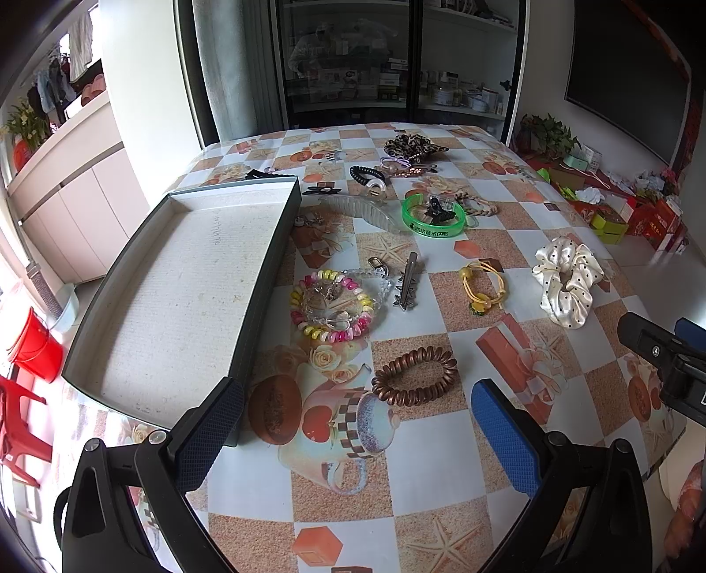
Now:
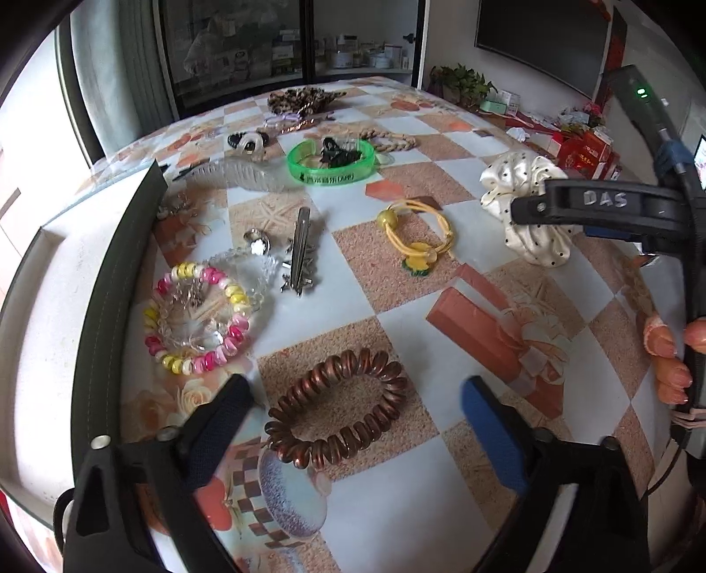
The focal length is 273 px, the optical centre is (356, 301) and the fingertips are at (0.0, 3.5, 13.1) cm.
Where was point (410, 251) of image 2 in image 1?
[475, 298]
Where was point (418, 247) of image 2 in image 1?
[481, 297]
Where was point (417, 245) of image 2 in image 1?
[480, 295]
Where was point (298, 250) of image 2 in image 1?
[406, 281]
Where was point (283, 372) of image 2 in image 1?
[386, 353]
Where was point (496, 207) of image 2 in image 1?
[541, 277]
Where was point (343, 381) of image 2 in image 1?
[423, 364]
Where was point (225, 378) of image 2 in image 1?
[347, 348]
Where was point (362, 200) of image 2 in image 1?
[451, 254]
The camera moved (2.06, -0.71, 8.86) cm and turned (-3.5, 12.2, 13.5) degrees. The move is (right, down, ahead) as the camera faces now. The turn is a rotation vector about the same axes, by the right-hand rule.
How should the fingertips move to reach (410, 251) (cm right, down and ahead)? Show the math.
Match in image 1: (475, 298)
Lens distortion: too large to triangulate
Depth by eye ≈ 14.9 cm
Right of the camera = (x - centre x) · depth / focal length = (410 - 356) · 14.9 / 273 = 2.9 cm
Down from the camera = (y - centre y) · depth / focal length = (251 - 301) · 14.9 / 273 = -2.7 cm
From the fingertips = (right, down, depth) - fingertips = (2.9, -2.7, 14.9) - (0.0, 3.5, 13.1) = (2.9, -6.2, 1.8) cm
Between the fingers? no
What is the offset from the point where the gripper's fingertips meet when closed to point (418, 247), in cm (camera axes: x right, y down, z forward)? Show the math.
Match in image 1: (481, 297)
Lens distortion: too large to triangulate
Depth by eye ≈ 15.5 cm
Right of the camera ≈ 3.7 cm
Down from the camera ≈ -3.2 cm
From the fingertips = (right, down, depth) - fingertips = (3.7, -3.2, 15.5) - (0.0, 3.5, 13.1) = (3.7, -6.7, 2.4) cm
Between the fingers? no
